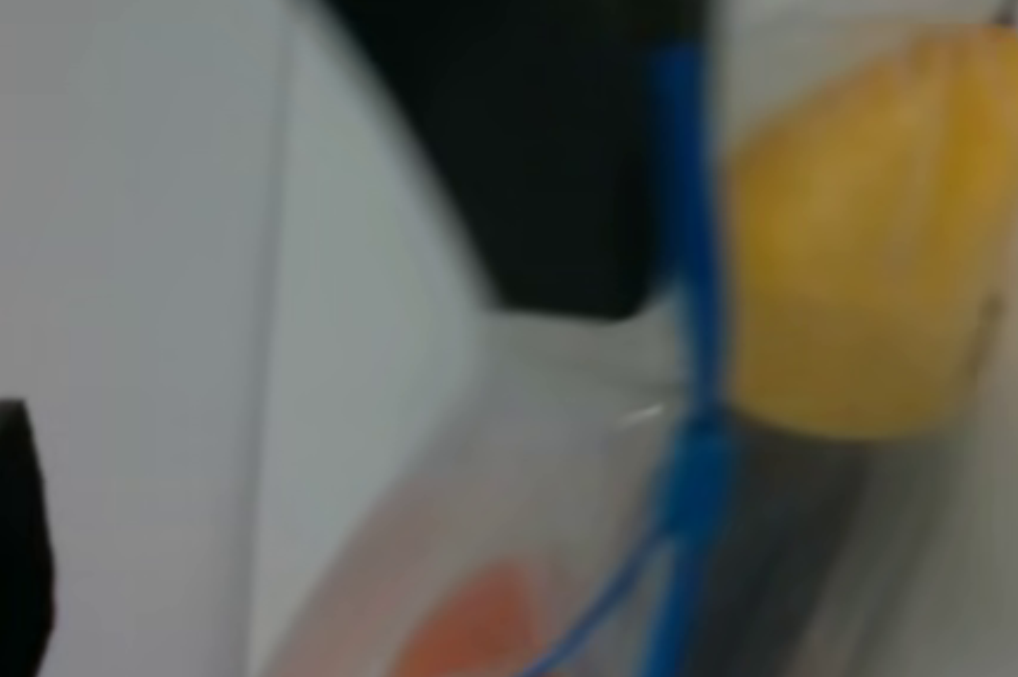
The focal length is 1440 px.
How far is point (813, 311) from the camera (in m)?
0.227
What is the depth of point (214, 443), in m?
0.563
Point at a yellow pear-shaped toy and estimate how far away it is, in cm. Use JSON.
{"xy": [879, 190], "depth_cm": 22.2}
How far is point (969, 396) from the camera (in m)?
0.248
